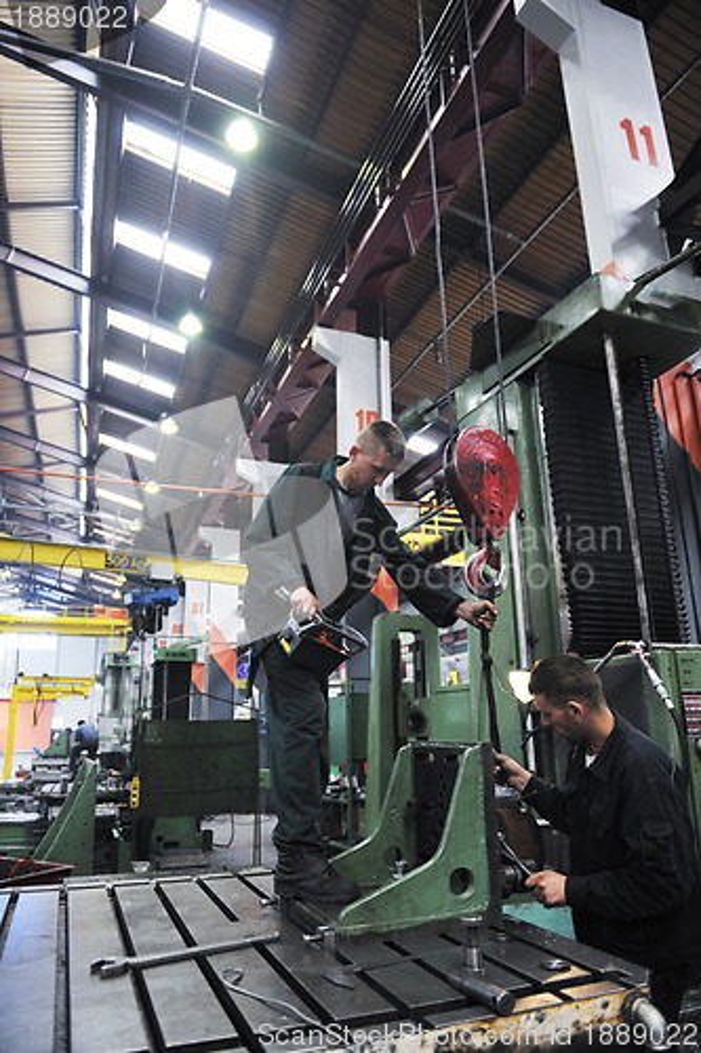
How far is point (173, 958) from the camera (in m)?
1.221
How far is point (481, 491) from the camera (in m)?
1.747
